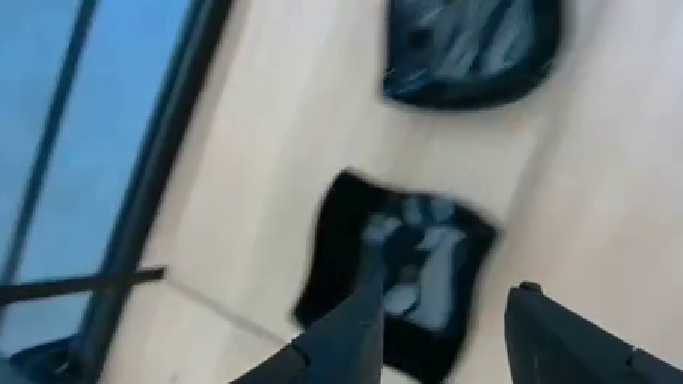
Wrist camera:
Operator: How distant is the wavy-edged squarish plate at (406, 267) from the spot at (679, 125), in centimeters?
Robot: ~17.3cm.
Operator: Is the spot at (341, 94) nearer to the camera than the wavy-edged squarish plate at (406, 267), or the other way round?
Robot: The wavy-edged squarish plate at (406, 267).
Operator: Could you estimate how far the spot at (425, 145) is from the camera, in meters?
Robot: ~0.313m.
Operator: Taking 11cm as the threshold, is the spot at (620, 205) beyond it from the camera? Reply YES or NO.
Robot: YES.
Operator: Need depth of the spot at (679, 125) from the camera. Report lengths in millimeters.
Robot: ~258mm.
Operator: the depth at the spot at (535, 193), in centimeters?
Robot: ~28.6cm.
